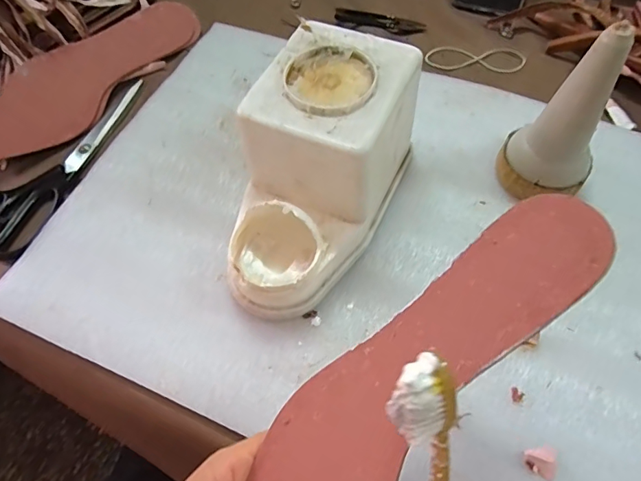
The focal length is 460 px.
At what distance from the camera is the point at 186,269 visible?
0.371 meters

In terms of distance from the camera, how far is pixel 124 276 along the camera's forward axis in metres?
0.369

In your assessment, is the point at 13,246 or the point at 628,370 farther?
the point at 13,246

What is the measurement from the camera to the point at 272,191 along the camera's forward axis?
35.8 cm

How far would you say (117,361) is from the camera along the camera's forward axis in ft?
1.112

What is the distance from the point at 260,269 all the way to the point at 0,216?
9.78 inches

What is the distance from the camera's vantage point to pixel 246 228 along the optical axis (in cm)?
35.2

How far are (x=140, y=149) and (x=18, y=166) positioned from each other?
0.123 meters

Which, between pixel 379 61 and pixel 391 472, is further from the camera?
pixel 379 61

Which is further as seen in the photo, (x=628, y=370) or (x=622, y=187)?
(x=622, y=187)

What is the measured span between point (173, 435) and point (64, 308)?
0.428 ft

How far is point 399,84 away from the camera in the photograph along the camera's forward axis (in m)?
0.309

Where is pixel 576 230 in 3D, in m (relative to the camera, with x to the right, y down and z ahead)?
(0.111, -0.004, 0.197)

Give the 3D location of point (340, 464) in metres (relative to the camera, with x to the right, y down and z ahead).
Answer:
(0.010, 0.108, 0.220)

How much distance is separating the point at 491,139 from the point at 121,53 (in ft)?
1.251

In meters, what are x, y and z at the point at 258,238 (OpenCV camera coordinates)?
(-0.048, -0.002, 0.354)

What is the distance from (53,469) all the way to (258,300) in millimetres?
919

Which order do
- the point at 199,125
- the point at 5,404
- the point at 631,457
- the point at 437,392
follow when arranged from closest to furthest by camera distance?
the point at 437,392 → the point at 631,457 → the point at 199,125 → the point at 5,404

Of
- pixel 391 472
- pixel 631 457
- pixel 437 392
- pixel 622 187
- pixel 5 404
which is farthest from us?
pixel 5 404

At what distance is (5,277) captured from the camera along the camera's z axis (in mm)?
372

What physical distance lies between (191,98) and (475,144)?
0.280 meters

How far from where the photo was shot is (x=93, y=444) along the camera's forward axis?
0.983 m

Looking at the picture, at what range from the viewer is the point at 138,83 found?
48.2 cm
